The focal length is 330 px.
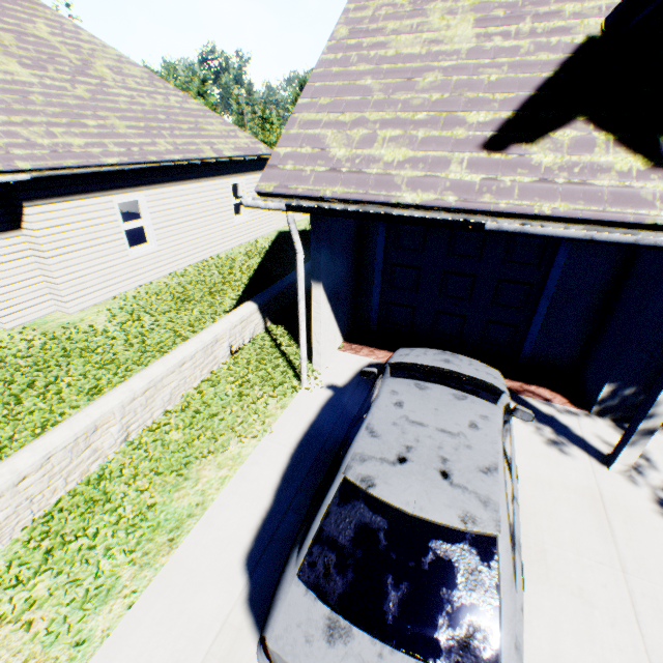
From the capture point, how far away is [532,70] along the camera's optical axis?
14.1ft

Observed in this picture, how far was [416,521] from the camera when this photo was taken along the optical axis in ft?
8.54

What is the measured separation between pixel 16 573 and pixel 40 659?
99 cm

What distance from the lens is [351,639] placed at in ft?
7.40

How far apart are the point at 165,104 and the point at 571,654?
16.2 m

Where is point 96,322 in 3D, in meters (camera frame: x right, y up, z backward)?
(-5.89, 0.22, -8.33)

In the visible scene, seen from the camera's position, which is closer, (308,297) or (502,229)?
(502,229)

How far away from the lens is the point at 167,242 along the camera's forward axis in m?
11.0

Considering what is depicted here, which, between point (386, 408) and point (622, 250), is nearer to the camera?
point (386, 408)

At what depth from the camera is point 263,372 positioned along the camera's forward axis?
21.9ft

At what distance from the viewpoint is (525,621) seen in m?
3.29

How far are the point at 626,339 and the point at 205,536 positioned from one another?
6608 millimetres

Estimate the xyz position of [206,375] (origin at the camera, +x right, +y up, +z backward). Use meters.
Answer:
(-2.45, -0.86, -6.51)

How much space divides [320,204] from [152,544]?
4.67 m

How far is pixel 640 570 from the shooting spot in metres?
3.69

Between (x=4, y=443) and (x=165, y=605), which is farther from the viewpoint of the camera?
(x=4, y=443)

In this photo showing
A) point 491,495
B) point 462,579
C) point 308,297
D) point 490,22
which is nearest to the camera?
point 462,579

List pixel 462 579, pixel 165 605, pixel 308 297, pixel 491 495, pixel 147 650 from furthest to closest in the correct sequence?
1. pixel 308 297
2. pixel 165 605
3. pixel 147 650
4. pixel 491 495
5. pixel 462 579

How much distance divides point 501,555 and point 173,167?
11.9 metres

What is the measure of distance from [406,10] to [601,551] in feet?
27.0

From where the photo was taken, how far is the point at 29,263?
8.10m

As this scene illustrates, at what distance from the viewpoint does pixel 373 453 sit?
3.08m

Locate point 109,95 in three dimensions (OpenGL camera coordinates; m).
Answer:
(-6.76, 7.17, -10.09)
